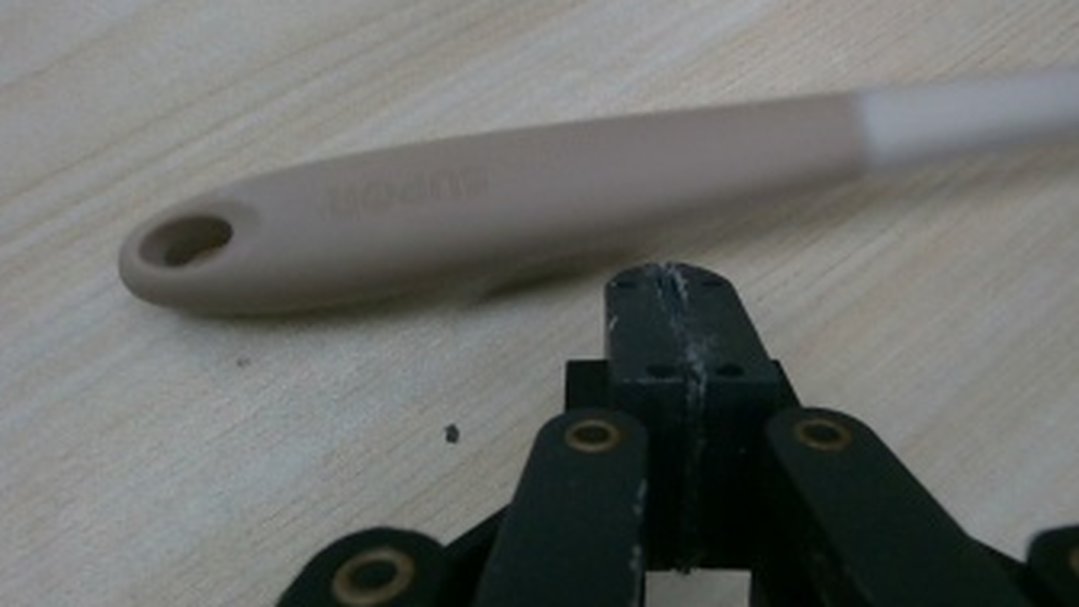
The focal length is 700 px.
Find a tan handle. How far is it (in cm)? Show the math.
Pixel: (329, 232)
Edge pixels: (120, 271), (859, 133)
Span in pixels = sqrt((859 - 120)**2 + (271 - 133)**2) = 752 px
Physical span ~ 12.1 cm
Depth = focal length * physical span / span in pixels = 700 * 12.1 / 752 = 11.3 cm
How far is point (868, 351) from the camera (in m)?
0.13
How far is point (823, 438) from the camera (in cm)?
7.2
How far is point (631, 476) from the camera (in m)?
0.06
